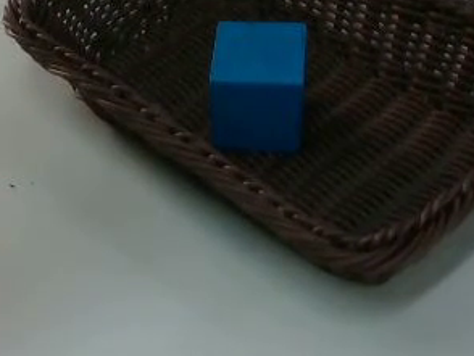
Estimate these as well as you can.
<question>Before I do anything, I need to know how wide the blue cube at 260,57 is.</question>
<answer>5 centimeters.</answer>
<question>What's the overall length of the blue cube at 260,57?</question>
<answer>7 centimeters.</answer>
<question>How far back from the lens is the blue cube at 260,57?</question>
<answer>52 centimeters.</answer>
